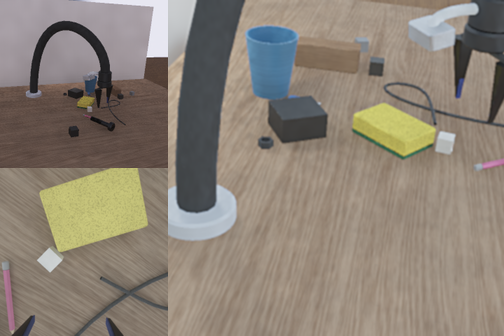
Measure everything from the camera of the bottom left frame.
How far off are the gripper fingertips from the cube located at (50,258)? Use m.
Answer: 0.072
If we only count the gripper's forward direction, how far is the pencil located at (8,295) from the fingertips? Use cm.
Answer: 3.4
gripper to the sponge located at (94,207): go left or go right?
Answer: right
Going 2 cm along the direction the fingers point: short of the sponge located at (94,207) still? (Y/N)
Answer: N
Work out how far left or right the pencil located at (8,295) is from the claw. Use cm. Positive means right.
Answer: -8.7
